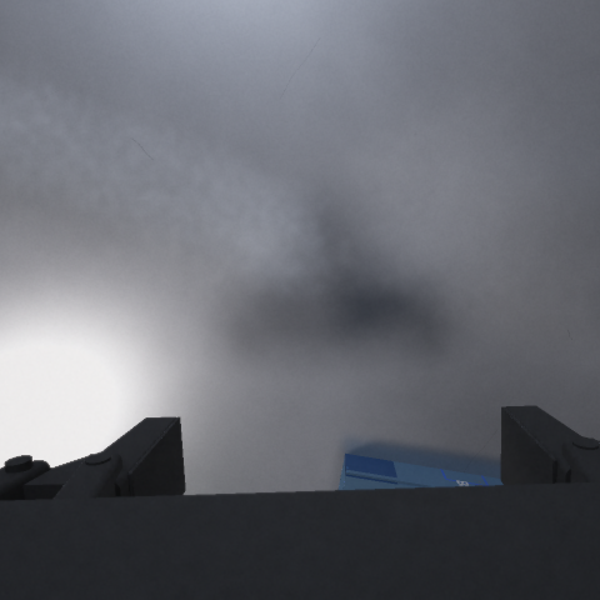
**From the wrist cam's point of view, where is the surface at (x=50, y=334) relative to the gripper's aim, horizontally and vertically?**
10.6 cm to the left / 1.8 cm up

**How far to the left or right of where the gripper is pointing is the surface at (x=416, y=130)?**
2.7 cm to the right

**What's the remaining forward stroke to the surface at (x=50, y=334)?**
about 5.9 cm

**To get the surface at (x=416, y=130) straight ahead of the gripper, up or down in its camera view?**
up

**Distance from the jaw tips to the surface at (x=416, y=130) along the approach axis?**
about 5.9 cm

